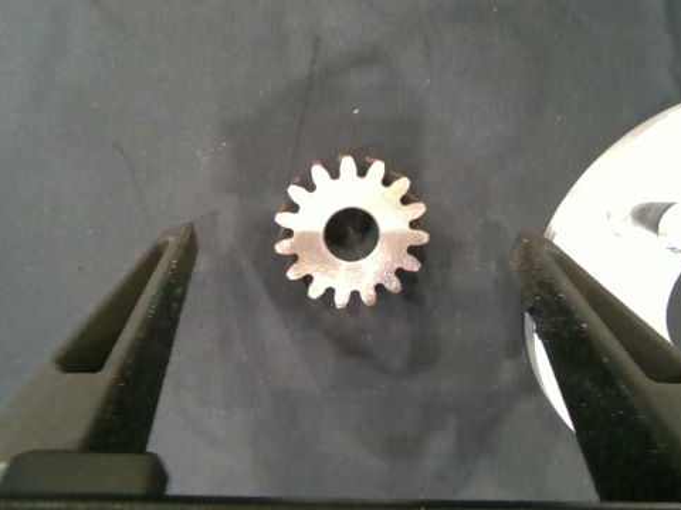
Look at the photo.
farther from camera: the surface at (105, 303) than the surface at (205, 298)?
No.

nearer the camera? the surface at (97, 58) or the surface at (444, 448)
The surface at (97, 58).

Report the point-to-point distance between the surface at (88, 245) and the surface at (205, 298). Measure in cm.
4.2 cm.

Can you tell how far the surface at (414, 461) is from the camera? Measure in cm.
17.7 cm.

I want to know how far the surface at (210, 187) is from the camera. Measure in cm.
14.5 cm.

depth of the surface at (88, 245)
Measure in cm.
14.8 cm.

